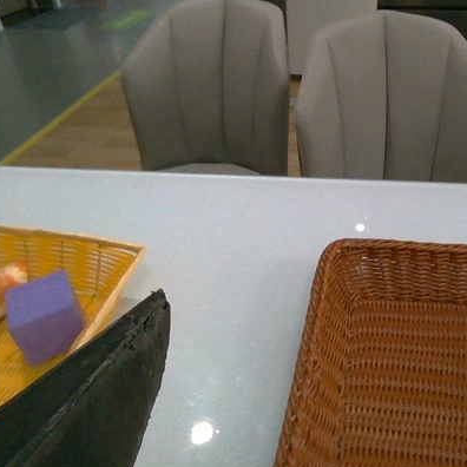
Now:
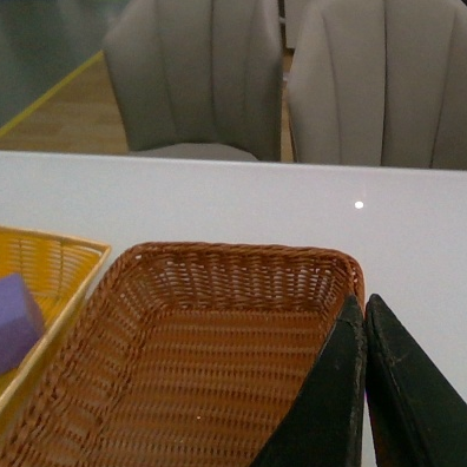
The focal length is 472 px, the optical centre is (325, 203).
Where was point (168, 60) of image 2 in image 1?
[181, 85]
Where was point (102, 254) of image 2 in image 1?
[136, 254]
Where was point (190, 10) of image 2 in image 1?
[204, 38]
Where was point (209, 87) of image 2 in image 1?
[220, 110]
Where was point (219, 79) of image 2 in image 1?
[230, 102]
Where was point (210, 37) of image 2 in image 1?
[222, 63]
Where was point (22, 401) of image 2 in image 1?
hidden
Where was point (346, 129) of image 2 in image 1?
[350, 148]
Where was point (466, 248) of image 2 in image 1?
hidden
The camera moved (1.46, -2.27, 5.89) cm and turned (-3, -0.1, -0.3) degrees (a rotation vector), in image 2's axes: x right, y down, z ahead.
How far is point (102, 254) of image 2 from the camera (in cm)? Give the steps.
Same point in image 1: (136, 254)
Lens distortion: small
With the camera's turn undone = (136, 254) rotated by (3, 0.1, 0.3) degrees = (138, 228)
Parallax in x = 138 − 102 = 36 px
Pixels from centre = 138 − 325 = -187 px
Depth = (focal length × move right − pixels from centre × move ahead) ÷ parallax = (472 × 1.46 − (-187) × 5.89) ÷ 36 = (689.12 − (-1101.43)) ÷ 36 = 1790.55 ÷ 36 = 49.7 cm
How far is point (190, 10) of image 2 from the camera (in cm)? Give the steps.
Same point in image 1: (204, 38)
Lens distortion: small
With the camera's turn undone = (204, 38) rotated by (3, 0.1, 0.3) degrees = (203, 9)
Parallax in x = 203 − 190 = 13 px
Pixels from centre = 203 − 325 = -122 px
Depth = (focal length × move right − pixels from centre × move ahead) ÷ parallax = (472 × 1.46 − (-122) × 5.89) ÷ 13 = (689.12 − (-718.58)) ÷ 13 = 1407.7 ÷ 13 = 108.3 cm
